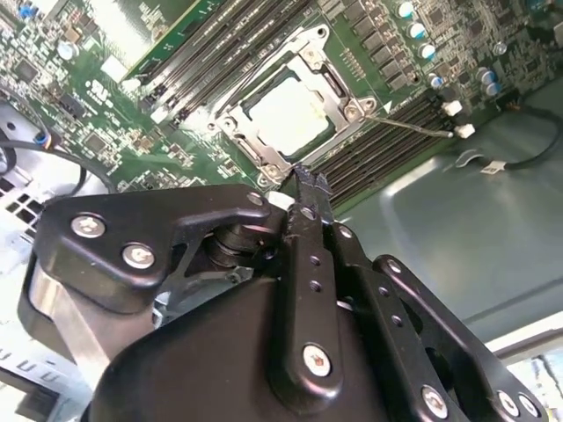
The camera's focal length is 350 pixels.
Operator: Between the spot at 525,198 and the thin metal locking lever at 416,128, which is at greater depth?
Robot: thin metal locking lever at 416,128
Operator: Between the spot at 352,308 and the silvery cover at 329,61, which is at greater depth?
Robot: silvery cover at 329,61
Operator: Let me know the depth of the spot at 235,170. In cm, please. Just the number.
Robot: 26.2
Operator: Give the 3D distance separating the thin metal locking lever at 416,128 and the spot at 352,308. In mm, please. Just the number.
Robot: 184
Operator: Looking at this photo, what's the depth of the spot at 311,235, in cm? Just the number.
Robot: 11.2
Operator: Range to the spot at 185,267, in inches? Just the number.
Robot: 3.8
